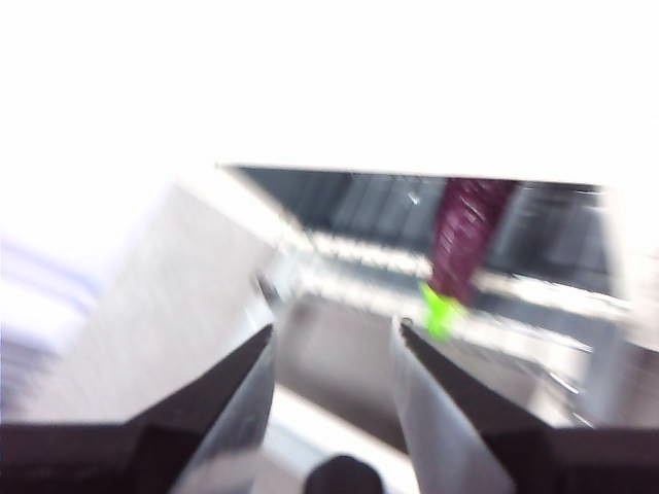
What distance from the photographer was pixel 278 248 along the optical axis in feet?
1.646

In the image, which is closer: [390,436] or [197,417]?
[197,417]

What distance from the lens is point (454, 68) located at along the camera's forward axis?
0.589ft

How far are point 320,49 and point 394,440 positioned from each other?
273 mm

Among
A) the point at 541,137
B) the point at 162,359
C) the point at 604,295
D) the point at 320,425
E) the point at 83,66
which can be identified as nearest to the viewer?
the point at 541,137

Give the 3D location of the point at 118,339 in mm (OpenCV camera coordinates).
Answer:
(-268, 115, 571)

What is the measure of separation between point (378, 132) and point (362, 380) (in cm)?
23.8

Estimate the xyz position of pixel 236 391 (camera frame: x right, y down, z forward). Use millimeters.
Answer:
(-20, 28, 90)

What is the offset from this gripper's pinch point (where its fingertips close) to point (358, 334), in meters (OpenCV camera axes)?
(0.018, 0.052, 0.266)

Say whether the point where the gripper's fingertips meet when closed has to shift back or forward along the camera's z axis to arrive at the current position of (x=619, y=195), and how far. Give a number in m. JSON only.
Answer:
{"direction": "forward", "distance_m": 0.022}

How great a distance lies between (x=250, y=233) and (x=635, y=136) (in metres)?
0.442

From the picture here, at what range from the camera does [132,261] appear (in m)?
0.639

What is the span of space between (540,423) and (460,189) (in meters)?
0.194

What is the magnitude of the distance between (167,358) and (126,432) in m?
0.492

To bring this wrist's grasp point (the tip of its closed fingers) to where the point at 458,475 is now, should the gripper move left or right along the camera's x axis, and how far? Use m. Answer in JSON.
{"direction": "right", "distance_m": 0.022}

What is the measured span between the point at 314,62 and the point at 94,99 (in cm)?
17.9

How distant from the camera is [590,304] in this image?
266 millimetres

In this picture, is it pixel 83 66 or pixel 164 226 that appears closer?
pixel 83 66

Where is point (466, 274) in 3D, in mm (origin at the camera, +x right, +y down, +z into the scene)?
(77, 17, 277)

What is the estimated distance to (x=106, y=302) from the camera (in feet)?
2.046

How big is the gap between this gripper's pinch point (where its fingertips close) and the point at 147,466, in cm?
8.1

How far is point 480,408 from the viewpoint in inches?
3.40

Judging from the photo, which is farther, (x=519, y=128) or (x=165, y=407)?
(x=519, y=128)

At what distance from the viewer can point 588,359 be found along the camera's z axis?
11.93 inches

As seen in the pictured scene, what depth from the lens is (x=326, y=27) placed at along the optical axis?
7.99 inches

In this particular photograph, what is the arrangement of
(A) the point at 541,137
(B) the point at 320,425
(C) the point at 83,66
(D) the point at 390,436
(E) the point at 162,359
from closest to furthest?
(A) the point at 541,137
(C) the point at 83,66
(D) the point at 390,436
(B) the point at 320,425
(E) the point at 162,359

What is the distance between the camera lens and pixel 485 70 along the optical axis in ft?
0.571
